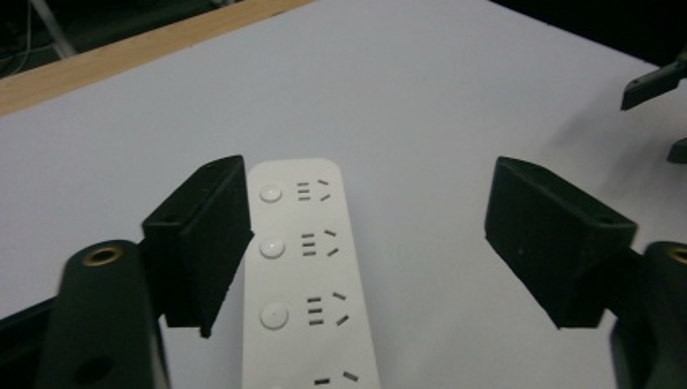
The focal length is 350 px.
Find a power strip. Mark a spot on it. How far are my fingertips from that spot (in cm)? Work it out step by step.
Where the fingertips would meet: pixel (375, 200), depth: about 11.2 cm
Power strip: pixel (308, 350), depth: about 18.1 cm
Ahead = object depth - fingertip depth = 18.1 - 11.2 = 6.9 cm
Right of the fingertips: about -2.8 cm
Down from the fingertips: about 7.8 cm
Total distance = sqrt(ahead^2 + right^2 + down^2) = sqrt(6.9^2 + (-2.8)^2 + 7.8^2) = 10.8 cm
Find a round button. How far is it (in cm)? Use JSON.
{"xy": [276, 312], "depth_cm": 19.0}
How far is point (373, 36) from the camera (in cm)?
44.2
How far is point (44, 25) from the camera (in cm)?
141.1
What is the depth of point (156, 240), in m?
0.072
